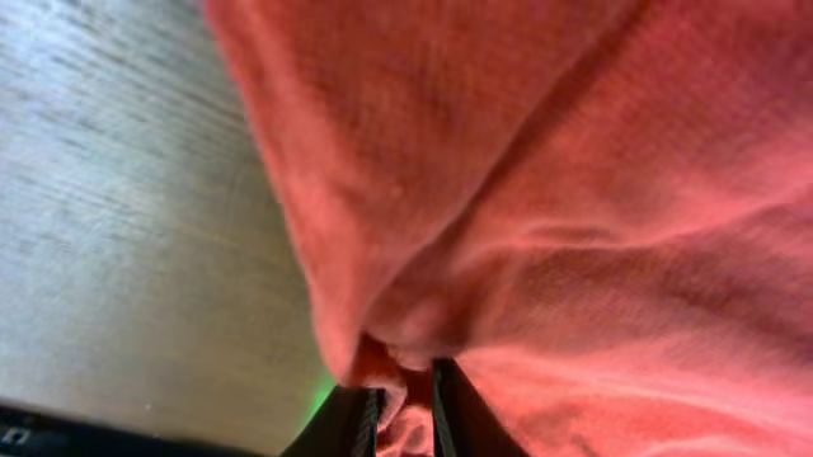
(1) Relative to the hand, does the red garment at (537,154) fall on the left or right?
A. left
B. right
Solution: B
